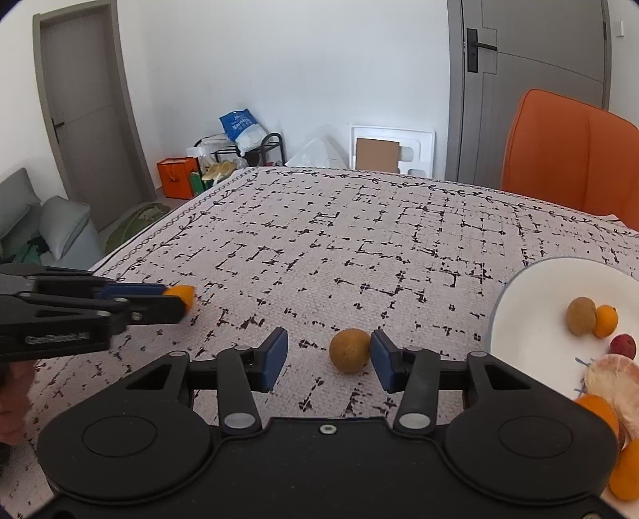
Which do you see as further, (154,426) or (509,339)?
(509,339)

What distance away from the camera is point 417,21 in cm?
106.0

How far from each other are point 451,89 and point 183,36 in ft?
6.130

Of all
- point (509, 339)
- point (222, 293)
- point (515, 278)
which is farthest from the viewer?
point (222, 293)

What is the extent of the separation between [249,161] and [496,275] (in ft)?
6.014

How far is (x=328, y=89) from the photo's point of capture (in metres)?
1.484

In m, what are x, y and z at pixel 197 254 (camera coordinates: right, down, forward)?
(-0.134, -0.010, 0.287)

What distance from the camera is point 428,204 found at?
0.330 metres

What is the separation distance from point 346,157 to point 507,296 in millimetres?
1640

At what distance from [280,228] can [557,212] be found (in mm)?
351

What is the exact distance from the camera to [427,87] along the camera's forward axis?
4.143 ft

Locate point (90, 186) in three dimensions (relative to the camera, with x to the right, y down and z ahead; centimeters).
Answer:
(-194.5, -63.0, 180.4)

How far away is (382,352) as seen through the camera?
10.6 centimetres

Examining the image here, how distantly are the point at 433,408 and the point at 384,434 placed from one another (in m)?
0.015

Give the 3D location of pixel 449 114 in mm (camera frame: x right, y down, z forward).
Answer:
(615, -757, 1289)

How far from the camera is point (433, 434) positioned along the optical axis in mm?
53

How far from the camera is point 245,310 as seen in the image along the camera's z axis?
0.703 feet

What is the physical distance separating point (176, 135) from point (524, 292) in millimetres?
2606

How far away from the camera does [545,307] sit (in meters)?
0.167

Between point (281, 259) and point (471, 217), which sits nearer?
point (281, 259)

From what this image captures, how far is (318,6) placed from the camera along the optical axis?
117.7cm

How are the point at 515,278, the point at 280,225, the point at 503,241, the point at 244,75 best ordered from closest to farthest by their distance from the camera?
1. the point at 515,278
2. the point at 503,241
3. the point at 280,225
4. the point at 244,75

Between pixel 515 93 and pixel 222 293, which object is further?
pixel 515 93
